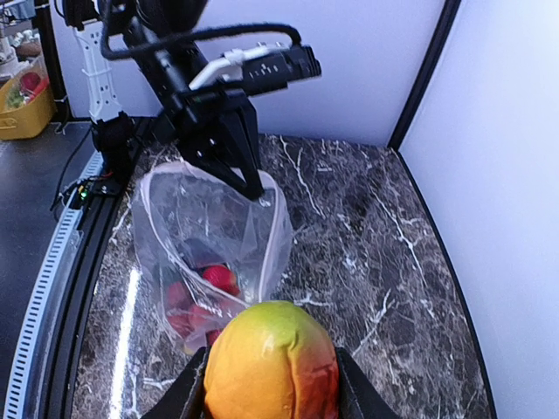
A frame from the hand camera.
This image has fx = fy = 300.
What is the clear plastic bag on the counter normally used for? Holding or carrying things
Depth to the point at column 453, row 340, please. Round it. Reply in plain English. The depth is 46 cm.
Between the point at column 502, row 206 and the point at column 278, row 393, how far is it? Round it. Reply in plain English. About 61 cm.
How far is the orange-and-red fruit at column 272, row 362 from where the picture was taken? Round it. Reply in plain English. Maybe 7 cm.
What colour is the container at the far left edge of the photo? Yellow
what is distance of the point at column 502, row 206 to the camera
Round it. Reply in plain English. That's 47 cm.
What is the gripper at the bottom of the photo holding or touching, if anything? It is holding a round, shiny fruit coloured orange, red and yellow-green.
